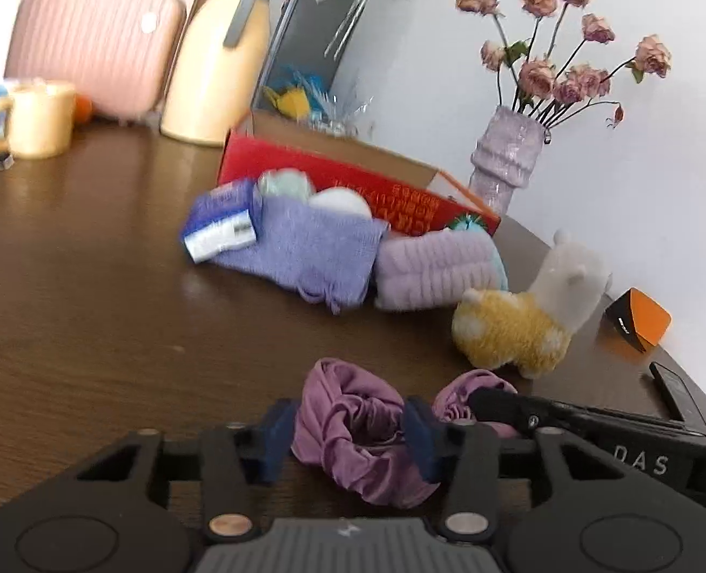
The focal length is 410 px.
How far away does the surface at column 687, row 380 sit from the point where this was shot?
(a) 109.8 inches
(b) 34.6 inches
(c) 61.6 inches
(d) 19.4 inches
d

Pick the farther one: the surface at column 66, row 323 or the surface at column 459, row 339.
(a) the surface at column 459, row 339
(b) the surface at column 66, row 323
a

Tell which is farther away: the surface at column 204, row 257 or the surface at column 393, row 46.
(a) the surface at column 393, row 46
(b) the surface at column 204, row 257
a

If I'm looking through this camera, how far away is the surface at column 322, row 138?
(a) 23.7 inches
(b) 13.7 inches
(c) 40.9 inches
a

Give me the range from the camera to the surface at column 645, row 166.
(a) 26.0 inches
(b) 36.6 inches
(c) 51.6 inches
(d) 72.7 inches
a

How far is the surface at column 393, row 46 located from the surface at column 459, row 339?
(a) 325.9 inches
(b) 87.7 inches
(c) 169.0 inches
b

